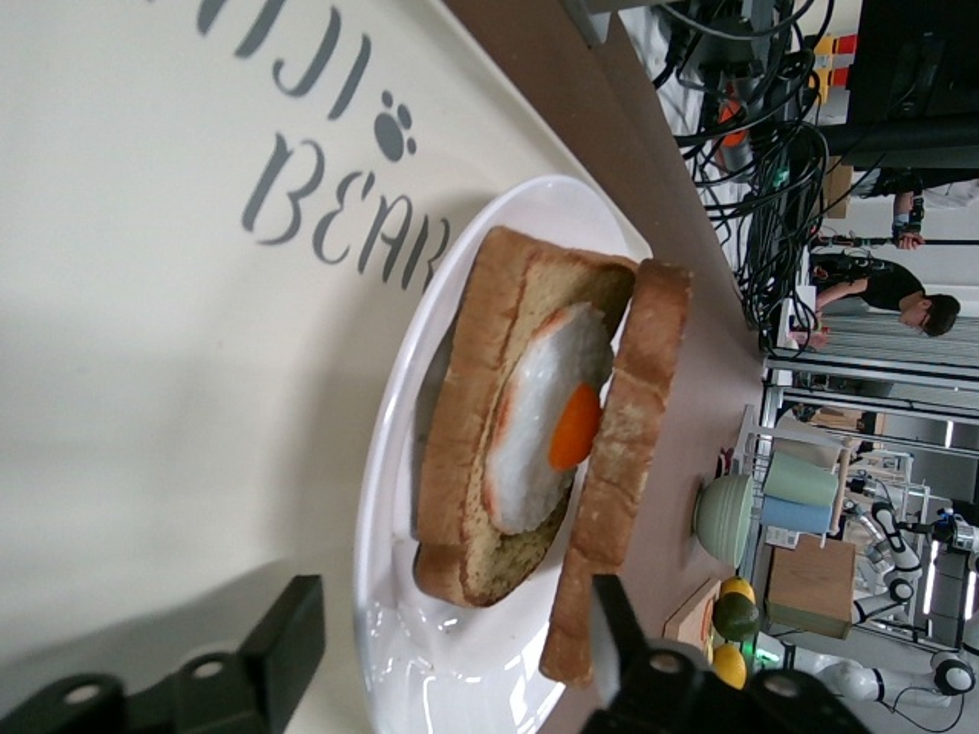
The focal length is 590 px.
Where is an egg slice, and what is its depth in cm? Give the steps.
Location: (548, 413)
Edge pixels: (519, 532), (576, 305)
Size in pixels = √((576 - 519)² + (532 - 305)²) = 234 px
True size ≈ 8.6 cm
Depth = focal length · true size / size in pixels = 590 · 8.6 / 234 = 21.7 cm
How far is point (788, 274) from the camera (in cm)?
106.8
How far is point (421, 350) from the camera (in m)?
0.154
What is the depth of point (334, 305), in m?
0.165
